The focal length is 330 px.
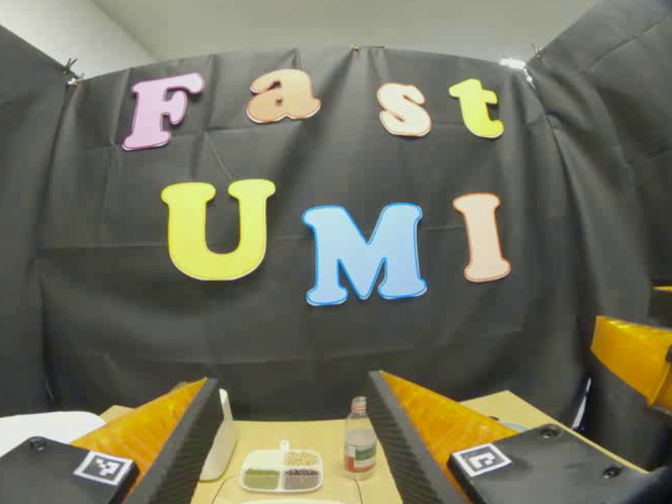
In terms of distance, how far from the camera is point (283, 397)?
90.5 cm

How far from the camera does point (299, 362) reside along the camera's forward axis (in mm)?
917

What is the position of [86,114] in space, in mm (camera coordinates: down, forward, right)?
(-597, 866, -927)

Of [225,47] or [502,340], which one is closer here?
[502,340]

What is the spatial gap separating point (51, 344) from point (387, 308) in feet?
3.762

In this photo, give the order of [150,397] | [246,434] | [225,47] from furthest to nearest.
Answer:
[225,47] > [150,397] > [246,434]

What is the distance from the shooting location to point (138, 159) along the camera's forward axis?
2.917 feet

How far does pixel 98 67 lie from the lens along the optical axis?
1413 millimetres

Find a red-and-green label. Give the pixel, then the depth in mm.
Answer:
(361, 457), 509 mm

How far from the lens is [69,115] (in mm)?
846

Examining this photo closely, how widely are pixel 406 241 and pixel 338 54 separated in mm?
811

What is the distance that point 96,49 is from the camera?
53.04 inches

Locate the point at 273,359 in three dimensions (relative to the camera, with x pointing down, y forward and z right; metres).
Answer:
(0.362, 0.907, -0.177)

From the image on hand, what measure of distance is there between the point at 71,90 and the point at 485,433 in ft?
5.189

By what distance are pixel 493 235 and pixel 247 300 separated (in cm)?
80.1

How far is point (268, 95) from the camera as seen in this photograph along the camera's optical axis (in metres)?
0.971

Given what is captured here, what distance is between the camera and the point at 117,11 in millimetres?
1364
